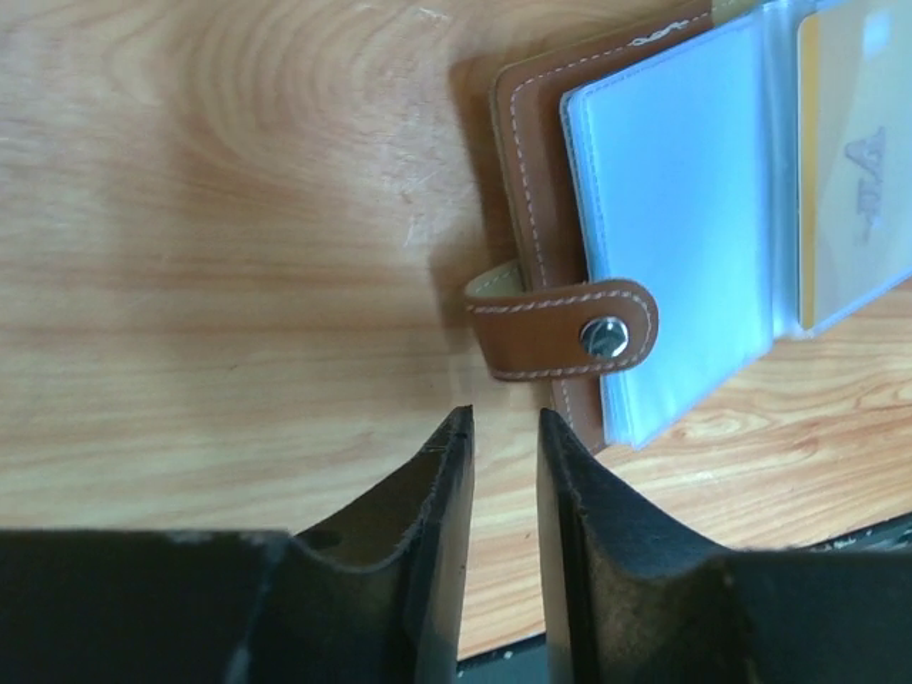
<question>To reach the card holder at (542,302), which way would the gold credit card need to slide across the image, right or left?</question>
<answer>left</answer>
<question>Regarding the picture, is the gold credit card down or up from the card holder at (542,302)?</question>
<answer>up</answer>
